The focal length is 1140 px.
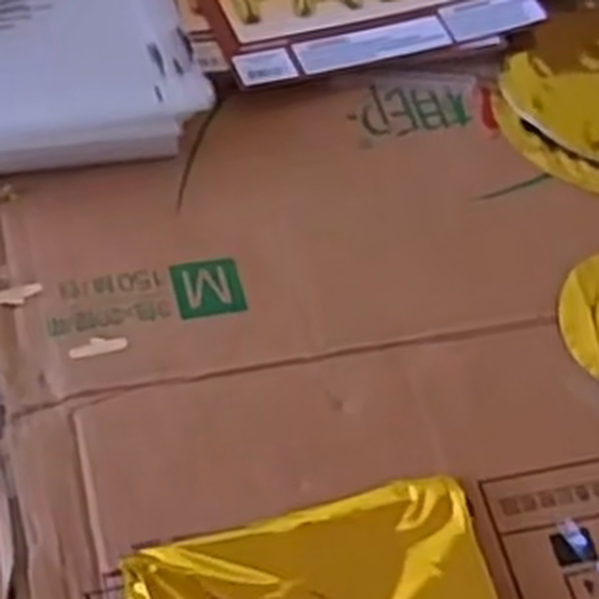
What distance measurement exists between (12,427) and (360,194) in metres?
0.222

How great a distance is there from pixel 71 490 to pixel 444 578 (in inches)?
6.53

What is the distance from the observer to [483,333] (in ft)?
1.857

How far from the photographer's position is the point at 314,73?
0.643 meters

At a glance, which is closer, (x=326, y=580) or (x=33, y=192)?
(x=326, y=580)

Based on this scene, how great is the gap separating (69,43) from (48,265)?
13.6 cm

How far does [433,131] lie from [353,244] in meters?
0.099

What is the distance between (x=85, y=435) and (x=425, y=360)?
16.8cm

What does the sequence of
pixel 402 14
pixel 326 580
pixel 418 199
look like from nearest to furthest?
pixel 326 580 < pixel 418 199 < pixel 402 14

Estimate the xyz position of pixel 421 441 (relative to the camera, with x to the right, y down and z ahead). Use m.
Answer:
(0.056, 0.065, 0.529)

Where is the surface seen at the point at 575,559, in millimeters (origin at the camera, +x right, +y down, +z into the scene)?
(121, 115, 509)

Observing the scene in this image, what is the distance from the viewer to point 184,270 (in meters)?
0.565

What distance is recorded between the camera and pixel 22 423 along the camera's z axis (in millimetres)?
506

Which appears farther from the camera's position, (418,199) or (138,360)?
(418,199)

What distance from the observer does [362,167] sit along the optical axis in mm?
619

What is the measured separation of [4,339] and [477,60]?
1.047 feet

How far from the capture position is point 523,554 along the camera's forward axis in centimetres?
50.8

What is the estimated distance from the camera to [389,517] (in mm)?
499

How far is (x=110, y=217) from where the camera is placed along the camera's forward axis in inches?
22.76

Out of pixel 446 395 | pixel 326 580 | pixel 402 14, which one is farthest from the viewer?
pixel 402 14

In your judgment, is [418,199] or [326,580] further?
[418,199]

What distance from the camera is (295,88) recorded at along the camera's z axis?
25.26 inches

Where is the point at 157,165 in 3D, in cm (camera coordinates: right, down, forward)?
(-7.4, -7.0, 59.7)
